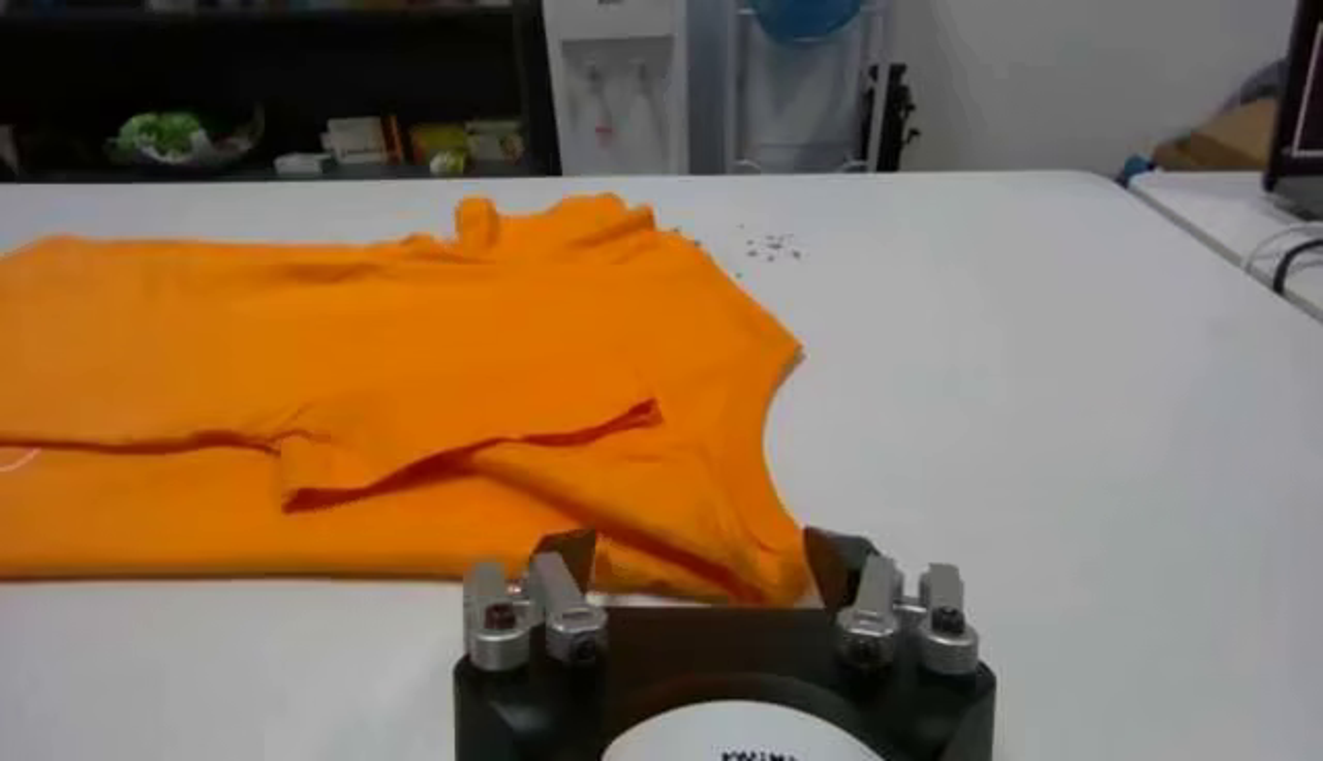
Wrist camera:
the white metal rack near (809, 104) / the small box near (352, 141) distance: 122.1 centimetres
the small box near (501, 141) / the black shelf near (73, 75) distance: 122.1 centimetres
